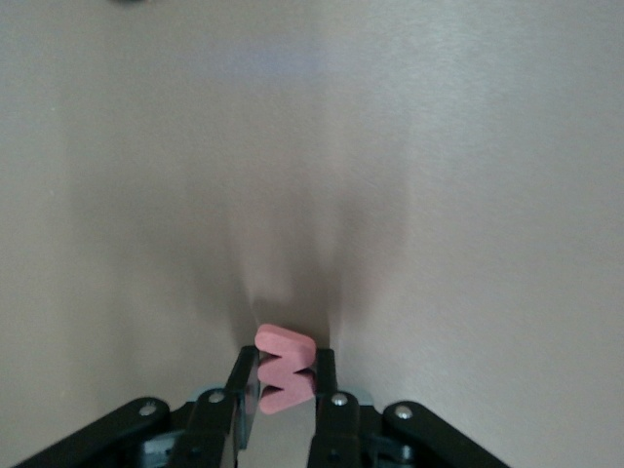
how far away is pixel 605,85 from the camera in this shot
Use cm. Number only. 14.3
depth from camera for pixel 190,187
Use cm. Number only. 15.7
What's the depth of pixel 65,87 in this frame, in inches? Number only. 6.1
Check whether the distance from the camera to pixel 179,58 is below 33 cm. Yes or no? yes
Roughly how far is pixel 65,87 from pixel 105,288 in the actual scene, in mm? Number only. 86
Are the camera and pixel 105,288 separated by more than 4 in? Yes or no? yes
